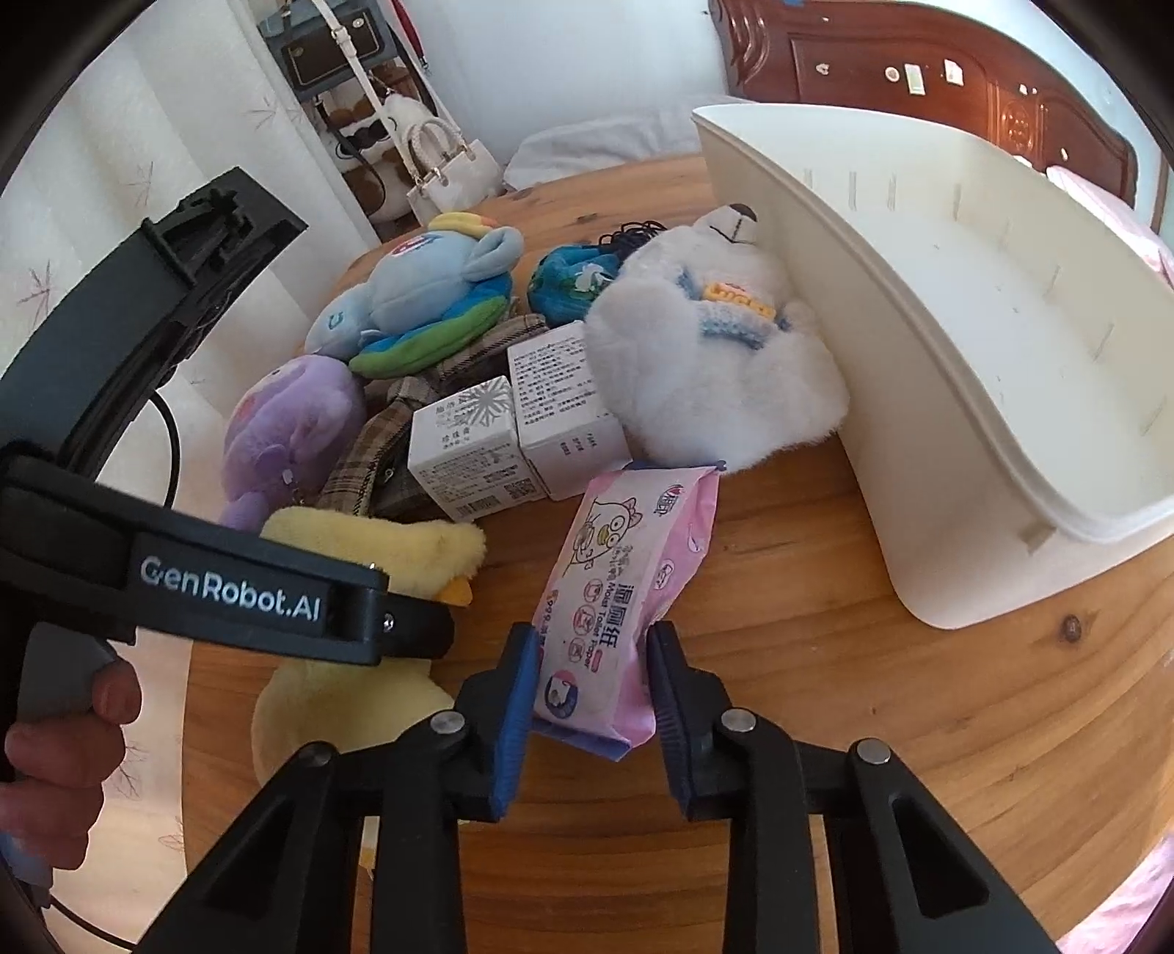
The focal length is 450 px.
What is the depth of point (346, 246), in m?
0.435
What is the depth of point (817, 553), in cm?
13.6
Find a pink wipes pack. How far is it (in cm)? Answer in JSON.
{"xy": [625, 586], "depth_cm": 11.0}
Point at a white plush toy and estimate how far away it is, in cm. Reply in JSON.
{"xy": [733, 304], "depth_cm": 12.1}
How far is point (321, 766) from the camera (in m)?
0.061
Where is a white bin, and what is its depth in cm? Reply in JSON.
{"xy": [946, 353], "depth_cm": 6.2}
